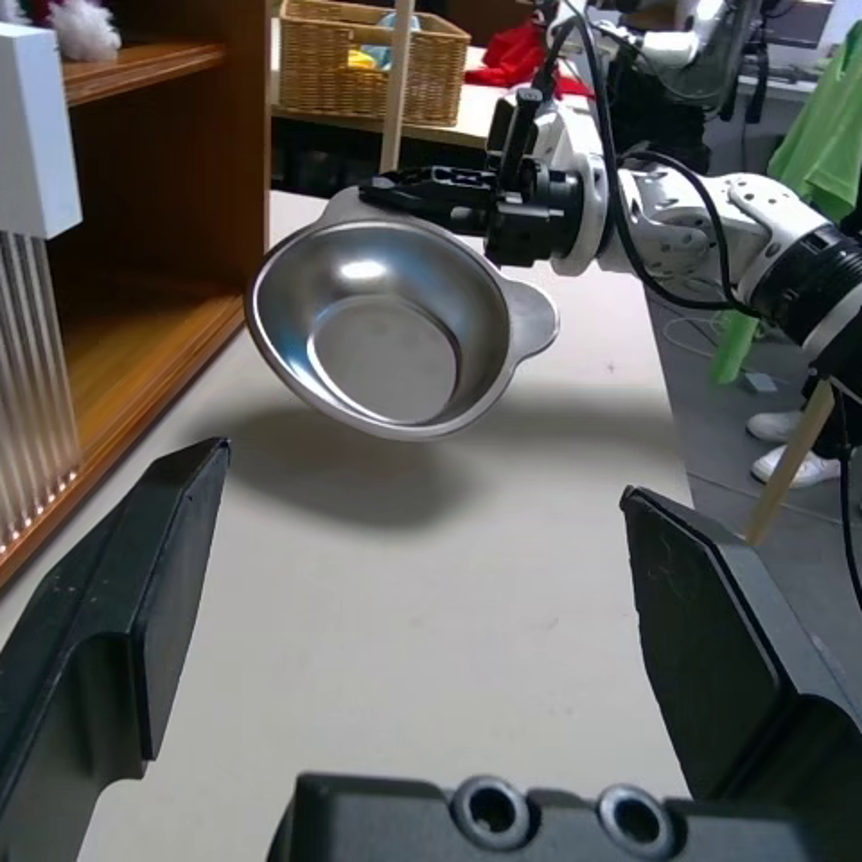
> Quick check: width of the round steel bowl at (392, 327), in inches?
approximately 5.4 in
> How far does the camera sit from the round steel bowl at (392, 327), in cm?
approximately 38.4 cm
